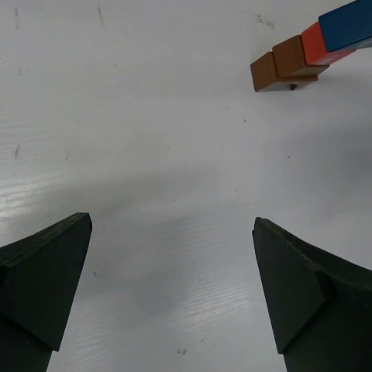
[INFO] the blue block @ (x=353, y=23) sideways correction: Right: 134 mm.
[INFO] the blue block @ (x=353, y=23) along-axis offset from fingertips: 160 mm.
